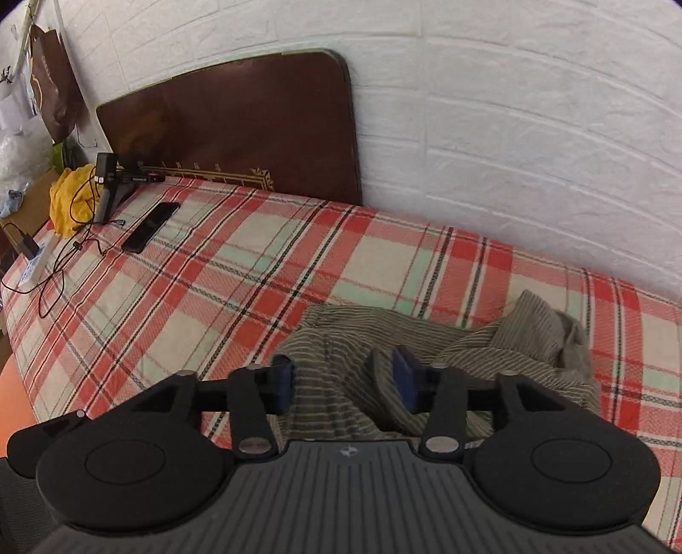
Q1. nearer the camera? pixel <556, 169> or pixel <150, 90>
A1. Pixel <556, 169>

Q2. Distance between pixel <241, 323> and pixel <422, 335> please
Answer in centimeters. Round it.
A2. 21cm

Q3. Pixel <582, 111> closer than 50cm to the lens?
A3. Yes

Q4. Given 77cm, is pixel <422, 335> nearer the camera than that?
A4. Yes

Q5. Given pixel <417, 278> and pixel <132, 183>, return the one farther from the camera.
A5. Pixel <132, 183>

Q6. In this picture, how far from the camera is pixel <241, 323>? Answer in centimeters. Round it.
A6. 38cm

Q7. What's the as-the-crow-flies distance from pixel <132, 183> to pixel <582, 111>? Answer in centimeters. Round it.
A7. 92cm

